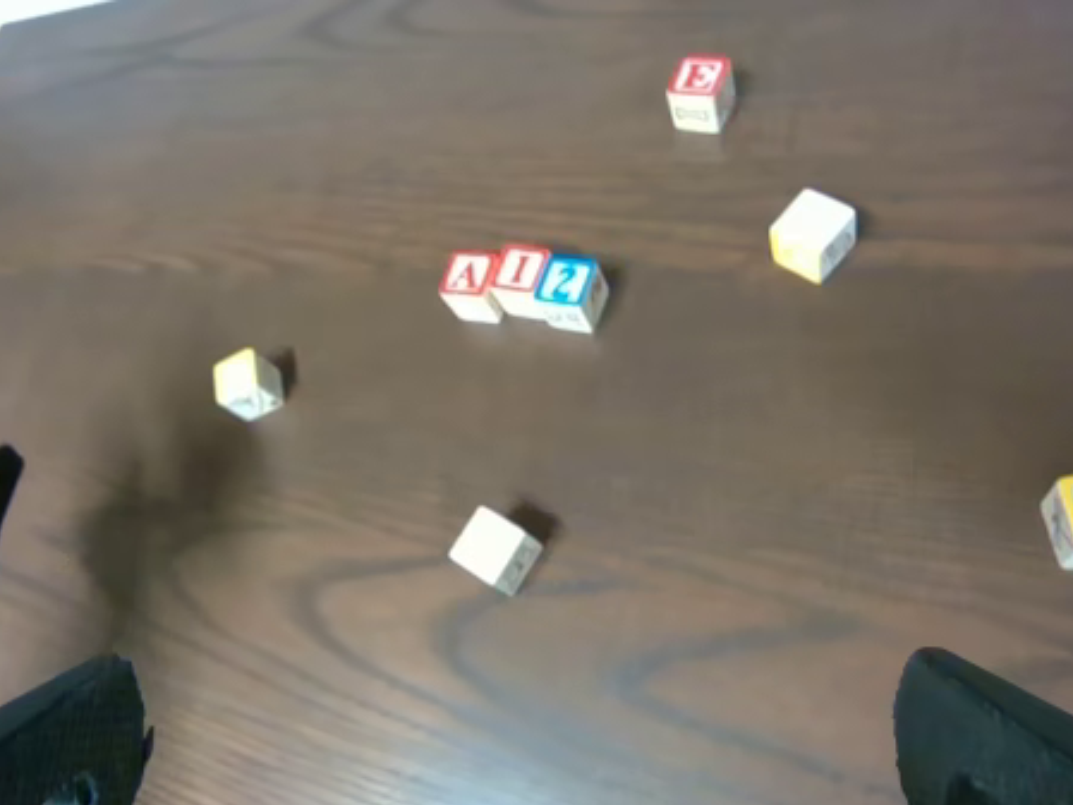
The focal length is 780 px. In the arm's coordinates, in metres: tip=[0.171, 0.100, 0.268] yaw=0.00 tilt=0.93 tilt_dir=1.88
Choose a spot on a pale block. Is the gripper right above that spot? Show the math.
Pale block: at (571, 291)
Going straight down, the gripper lands at: (756, 776)
Gap right in the image ≈ -0.065 m
Gap up in the image ≈ 0.242 m
Image right, in the arm's axes = (cos(yaw), sin(yaw)) = (cos(0.00), sin(0.00)) = (1.000, 0.000)
Image up, in the arm's axes = (-sin(yaw), cos(yaw)) = (0.000, 1.000)
Move = gap right × image right + gap up × image up = -0.065 × (1.000, 0.000) + 0.242 × (0.000, 1.000) = (-0.065, 0.242) m
Goal = tip + move = (0.171, 0.100) + (-0.065, 0.242) = (0.106, 0.342) m
Distance to move = √((-0.065)² + 0.242²) = 0.251 m
Lined up (within 0.02 m)? 0.251 ≥ 0.02, so no
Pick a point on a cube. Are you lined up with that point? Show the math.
Cube: at (815, 226)
Going straight down, the gripper lands at: (756, 776)
Gap right in the image ≈ 0.063 m
Gap up in the image ≈ 0.252 m
Image right, in the arm's axes = (cos(yaw), sin(yaw)) = (cos(0.00), sin(0.00)) = (1.000, 0.000)
Image up, in the arm's axes = (-sin(yaw), cos(yaw)) = (0.000, 1.000)
Move = gap right × image right + gap up × image up = 0.063 × (1.000, 0.000) + 0.252 × (0.000, 1.000) = (0.063, 0.252) m
Goal = tip + move = (0.171, 0.100) + (0.063, 0.252) = (0.234, 0.352) m
Distance to move = √(0.063² + 0.252²) = 0.260 m
Lined up (within 0.02 m)? 0.260 ≥ 0.02, so no
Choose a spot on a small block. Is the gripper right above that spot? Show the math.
Small block: at (252, 391)
Going straight down, the gripper lands at: (756, 776)
Gap right in the image ≈ -0.275 m
Gap up in the image ≈ 0.220 m
Image right, in the arm's axes = (cos(yaw), sin(yaw)) = (cos(0.00), sin(0.00)) = (1.000, 0.000)
Image up, in the arm's axes = (-sin(yaw), cos(yaw)) = (0.000, 1.000)
Move = gap right × image right + gap up × image up = -0.275 × (1.000, 0.000) + 0.220 × (0.000, 1.000) = (-0.275, 0.220) m
Goal = tip + move = (0.171, 0.100) + (-0.275, 0.220) = (-0.104, 0.320) m
Distance to move = √((-0.275)² + 0.220²) = 0.352 m
Lined up (within 0.02 m)? 0.352 ≥ 0.02, so no
